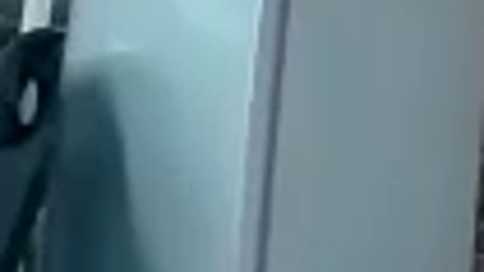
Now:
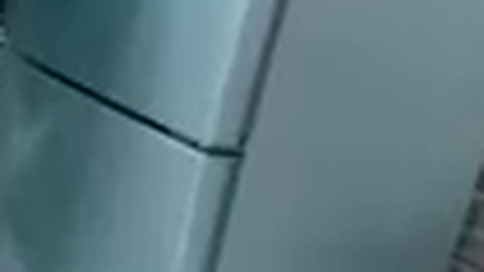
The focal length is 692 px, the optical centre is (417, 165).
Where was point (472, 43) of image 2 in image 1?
[429, 264]
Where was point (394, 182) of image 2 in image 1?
out of view
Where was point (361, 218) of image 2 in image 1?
out of view
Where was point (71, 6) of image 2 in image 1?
out of view
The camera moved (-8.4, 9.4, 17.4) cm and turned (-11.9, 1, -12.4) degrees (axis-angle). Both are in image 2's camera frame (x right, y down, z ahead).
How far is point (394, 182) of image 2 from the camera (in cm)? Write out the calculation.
In image 1: out of view, so can't triangulate
Depth by eye ≈ 88.0 cm
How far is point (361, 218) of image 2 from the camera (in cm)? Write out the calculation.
In image 1: out of view, so can't triangulate
Depth by eye ≈ 84.9 cm
